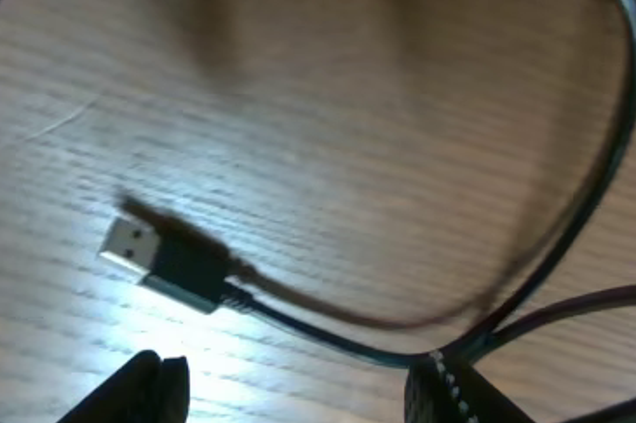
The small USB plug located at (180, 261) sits 15.0 cm from the camera.
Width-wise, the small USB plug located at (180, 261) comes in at 1.7 cm.
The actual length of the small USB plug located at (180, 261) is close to 3.4 cm.
